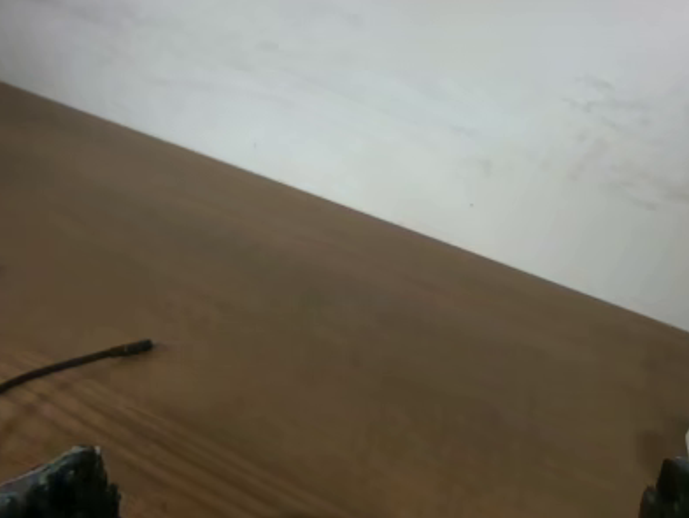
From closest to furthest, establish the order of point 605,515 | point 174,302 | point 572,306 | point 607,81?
point 605,515
point 174,302
point 607,81
point 572,306

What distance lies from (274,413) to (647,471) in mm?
256

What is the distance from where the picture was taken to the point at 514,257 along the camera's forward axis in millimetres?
622

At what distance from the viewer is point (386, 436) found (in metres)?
0.354

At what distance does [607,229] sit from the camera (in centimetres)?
57.4

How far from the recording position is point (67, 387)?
340 mm

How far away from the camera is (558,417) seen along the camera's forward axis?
0.405m

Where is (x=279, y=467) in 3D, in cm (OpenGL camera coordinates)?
(-3.5, -11.6, -31.6)

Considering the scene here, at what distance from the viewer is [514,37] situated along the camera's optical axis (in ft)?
1.792

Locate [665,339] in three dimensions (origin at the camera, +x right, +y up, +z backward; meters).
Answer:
(0.325, -0.082, -0.549)

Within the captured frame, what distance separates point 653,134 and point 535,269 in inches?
7.11

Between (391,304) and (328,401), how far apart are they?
14.8 centimetres

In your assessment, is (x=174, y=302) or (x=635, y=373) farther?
(x=635, y=373)

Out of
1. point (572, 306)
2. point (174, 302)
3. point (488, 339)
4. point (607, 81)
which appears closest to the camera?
point (174, 302)

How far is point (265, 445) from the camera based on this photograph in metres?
0.328

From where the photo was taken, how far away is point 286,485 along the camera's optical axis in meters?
0.307

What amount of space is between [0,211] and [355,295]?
12.13 inches

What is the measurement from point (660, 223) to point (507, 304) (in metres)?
0.179

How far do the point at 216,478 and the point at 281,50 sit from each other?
48.3cm

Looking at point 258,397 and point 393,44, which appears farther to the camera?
point 393,44

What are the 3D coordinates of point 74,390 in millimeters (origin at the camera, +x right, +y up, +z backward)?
(-156, -76, -339)

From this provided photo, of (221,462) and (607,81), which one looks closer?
(221,462)

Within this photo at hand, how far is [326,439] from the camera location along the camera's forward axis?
1.122 ft
